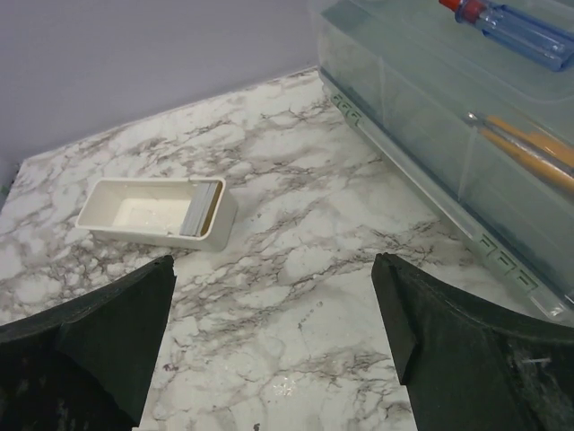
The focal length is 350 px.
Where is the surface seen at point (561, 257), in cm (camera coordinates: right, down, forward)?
(18.6, 2.7, 23.7)

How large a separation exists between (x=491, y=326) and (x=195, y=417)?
44.7 centimetres

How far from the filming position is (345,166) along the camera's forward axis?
20.39 inches

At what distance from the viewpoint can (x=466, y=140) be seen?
0.846 ft

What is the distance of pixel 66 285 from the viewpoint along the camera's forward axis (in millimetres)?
606

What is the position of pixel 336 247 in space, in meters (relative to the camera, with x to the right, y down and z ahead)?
(0.062, 0.039, 0.465)

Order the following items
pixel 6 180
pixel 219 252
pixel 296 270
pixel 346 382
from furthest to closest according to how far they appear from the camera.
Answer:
pixel 6 180, pixel 219 252, pixel 296 270, pixel 346 382

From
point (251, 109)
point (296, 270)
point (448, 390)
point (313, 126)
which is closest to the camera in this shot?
point (448, 390)

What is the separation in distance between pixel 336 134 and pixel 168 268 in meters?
0.452

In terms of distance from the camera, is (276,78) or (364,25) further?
(276,78)

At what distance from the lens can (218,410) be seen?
0.421m

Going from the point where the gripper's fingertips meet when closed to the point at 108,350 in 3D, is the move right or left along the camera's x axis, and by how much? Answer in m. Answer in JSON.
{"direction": "left", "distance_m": 0.044}

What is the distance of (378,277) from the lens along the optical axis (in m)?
0.154

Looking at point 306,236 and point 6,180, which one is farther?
point 6,180

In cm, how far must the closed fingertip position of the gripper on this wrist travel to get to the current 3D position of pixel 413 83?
21.1

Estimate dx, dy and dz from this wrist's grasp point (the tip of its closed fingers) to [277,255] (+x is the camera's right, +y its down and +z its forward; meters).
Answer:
(-0.011, 0.032, 0.340)

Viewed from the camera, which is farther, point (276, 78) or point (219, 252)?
point (276, 78)

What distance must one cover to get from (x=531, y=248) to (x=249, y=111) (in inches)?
20.14

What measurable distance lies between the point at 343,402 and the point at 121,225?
470mm

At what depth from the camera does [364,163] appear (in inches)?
20.00

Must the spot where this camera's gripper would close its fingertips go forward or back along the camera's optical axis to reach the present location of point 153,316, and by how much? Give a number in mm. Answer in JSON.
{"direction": "back", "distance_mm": 23}

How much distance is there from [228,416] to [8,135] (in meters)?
0.837

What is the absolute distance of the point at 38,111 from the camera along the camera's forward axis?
761 mm

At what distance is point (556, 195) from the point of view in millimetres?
211

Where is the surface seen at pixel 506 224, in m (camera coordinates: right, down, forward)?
(0.170, 0.005, 0.273)

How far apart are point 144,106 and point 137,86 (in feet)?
0.172

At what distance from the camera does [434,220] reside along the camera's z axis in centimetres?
43.7
